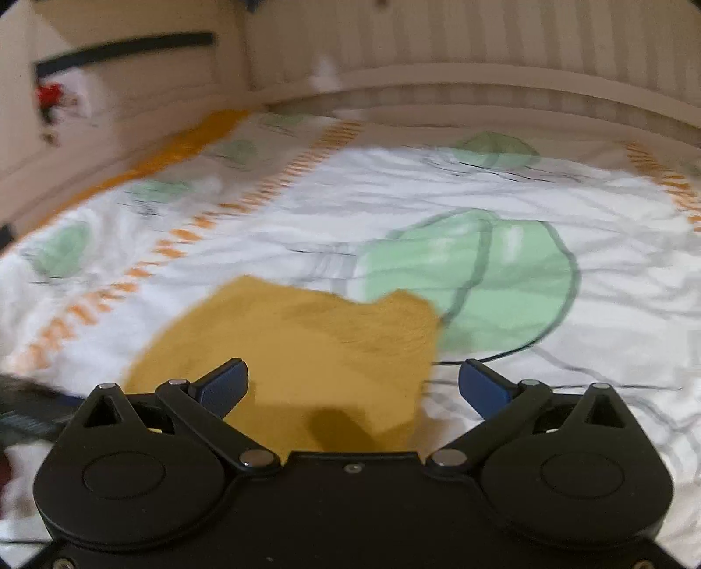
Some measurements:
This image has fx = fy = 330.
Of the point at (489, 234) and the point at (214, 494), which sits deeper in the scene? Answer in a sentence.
From the camera's viewpoint, the farther of the point at (489, 234) and the point at (214, 494) is the point at (489, 234).

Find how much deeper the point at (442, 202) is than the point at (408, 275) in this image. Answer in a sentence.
The point at (442, 202) is more remote from the camera than the point at (408, 275) by 4.7 inches.

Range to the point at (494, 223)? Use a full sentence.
The camera's distance to the point at (494, 223) comes out to 14.1 inches.

